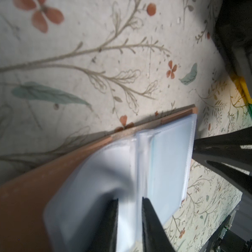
**Question:** Which way, and how far, should the hand shift sideways to be centered on the single sleeve at (101, 170) (centimetres)?
**Answer:** Left by 1.5cm

**Question:** Which one, up or down in the camera frame, makes the tool point straight at the single sleeve at (101, 170)?
**Answer:** Up

